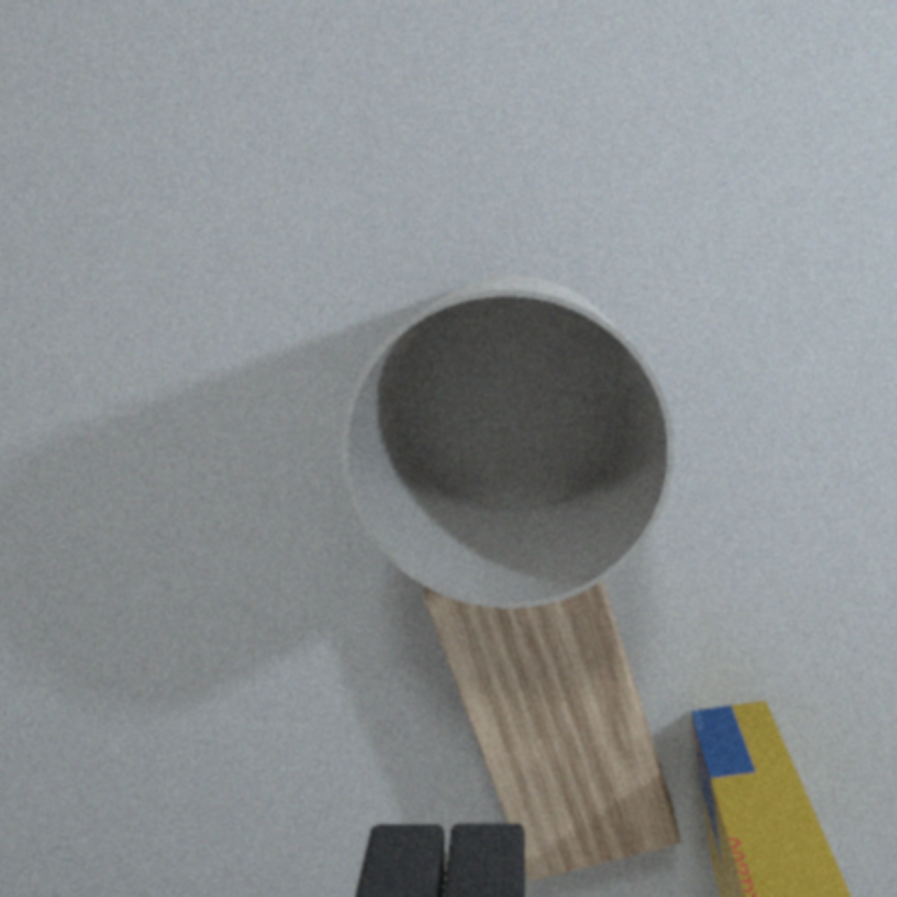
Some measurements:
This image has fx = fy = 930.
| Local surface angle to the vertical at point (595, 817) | 90° |
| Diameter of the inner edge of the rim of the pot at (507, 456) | 10.0 centimeters |
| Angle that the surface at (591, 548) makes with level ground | 87° |
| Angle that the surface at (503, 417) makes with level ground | 0° |
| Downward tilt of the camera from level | 73° |
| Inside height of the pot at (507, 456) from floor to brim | 8.1 centimeters |
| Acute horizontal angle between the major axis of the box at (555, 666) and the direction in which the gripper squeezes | 73° |
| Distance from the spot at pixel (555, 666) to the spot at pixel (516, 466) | 8.2 centimeters |
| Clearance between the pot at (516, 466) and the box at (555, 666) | 1.1 centimeters |
